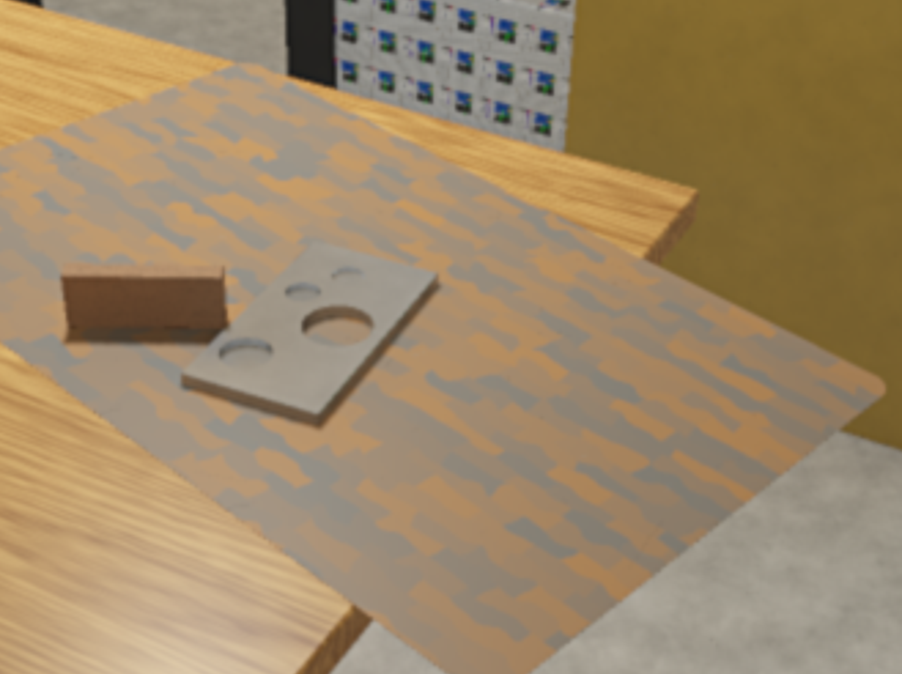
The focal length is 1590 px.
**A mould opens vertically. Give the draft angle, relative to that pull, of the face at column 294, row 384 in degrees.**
90 degrees.

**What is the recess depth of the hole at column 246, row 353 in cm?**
0.6 centimetres.

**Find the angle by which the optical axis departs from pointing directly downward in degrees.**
55 degrees.

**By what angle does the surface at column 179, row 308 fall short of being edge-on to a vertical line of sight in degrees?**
0 degrees.

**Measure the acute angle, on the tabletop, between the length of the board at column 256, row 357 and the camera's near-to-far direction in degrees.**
23 degrees.

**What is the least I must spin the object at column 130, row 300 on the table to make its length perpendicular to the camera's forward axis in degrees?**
1 degree.

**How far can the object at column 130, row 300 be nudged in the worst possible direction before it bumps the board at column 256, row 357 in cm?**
0.6 centimetres.

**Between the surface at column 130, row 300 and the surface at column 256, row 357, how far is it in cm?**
9.4 centimetres.

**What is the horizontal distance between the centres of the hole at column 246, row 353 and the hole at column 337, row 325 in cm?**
6.6 centimetres.

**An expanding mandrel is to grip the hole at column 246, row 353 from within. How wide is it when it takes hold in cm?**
3.5 centimetres.

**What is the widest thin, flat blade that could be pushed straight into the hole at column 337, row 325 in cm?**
4.8 centimetres.

